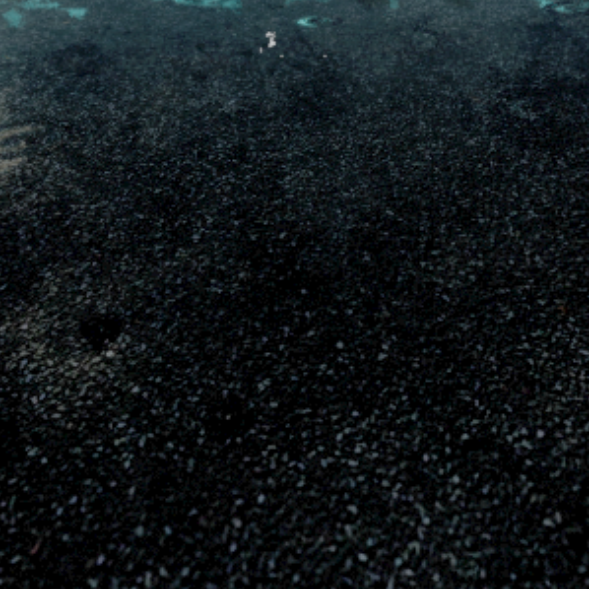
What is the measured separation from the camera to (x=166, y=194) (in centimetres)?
135

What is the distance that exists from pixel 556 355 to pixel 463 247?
0.29 meters

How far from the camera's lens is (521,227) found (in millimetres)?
1156

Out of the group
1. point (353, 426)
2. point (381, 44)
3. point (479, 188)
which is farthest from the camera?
point (381, 44)

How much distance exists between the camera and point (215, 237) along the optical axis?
121 centimetres

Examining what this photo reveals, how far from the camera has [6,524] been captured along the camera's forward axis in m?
0.81

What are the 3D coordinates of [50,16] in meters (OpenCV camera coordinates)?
(-0.95, -1.10, 2.47)

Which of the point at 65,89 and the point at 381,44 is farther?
the point at 381,44

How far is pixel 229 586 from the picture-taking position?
726 millimetres

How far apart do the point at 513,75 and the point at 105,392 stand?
1434 mm

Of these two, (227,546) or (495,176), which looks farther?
(495,176)

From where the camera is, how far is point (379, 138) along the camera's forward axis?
1.48m

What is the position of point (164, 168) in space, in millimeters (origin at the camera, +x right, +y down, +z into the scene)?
(-287, -290, 1439)

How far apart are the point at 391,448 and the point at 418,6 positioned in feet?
6.80

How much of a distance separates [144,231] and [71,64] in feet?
3.52

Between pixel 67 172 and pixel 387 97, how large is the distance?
829mm

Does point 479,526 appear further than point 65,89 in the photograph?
No

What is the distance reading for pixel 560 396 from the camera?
0.85 metres

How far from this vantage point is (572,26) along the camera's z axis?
207 centimetres

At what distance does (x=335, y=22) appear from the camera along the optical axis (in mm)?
2240

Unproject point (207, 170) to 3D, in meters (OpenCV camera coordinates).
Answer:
(-0.19, -0.28, 1.42)

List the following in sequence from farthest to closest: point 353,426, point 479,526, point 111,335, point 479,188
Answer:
1. point 479,188
2. point 111,335
3. point 353,426
4. point 479,526

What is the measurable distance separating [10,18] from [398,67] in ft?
5.24
